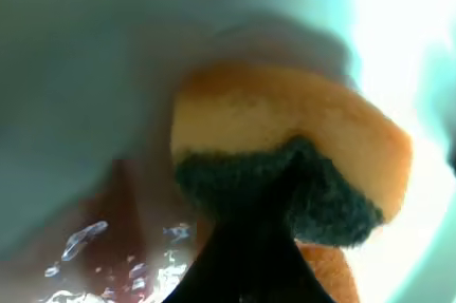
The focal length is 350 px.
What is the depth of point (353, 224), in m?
0.108
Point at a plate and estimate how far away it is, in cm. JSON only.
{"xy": [68, 13], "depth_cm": 8.4}
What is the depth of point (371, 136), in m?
0.113
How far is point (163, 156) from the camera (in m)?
0.105
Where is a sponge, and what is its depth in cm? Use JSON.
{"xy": [265, 118], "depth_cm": 10.3}
